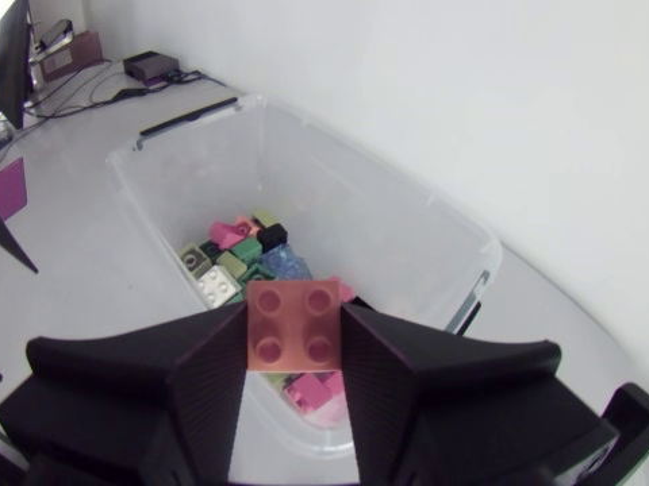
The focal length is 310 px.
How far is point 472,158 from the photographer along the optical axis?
0.429 m

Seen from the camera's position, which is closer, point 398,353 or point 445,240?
point 398,353

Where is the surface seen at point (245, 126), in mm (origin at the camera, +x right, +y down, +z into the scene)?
(-83, -125, 303)

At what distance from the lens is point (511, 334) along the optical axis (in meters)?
0.345

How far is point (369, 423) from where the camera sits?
6.7cm

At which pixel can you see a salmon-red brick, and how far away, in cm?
(294, 326), 9.9 cm

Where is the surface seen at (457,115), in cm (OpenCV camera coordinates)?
(20.5, -18.8, 40.5)

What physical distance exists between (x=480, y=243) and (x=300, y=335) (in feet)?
0.522

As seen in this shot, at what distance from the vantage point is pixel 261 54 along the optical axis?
58.4 centimetres

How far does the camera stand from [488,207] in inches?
17.95

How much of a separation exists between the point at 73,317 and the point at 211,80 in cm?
72.6

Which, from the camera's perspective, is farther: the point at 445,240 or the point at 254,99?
the point at 254,99

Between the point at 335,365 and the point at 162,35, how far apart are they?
3.815 feet

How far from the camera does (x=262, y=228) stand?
0.367m

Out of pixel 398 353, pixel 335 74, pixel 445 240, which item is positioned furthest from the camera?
pixel 335 74

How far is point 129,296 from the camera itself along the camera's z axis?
315 mm

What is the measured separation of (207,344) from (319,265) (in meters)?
0.306

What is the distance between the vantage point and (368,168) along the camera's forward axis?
0.248 meters
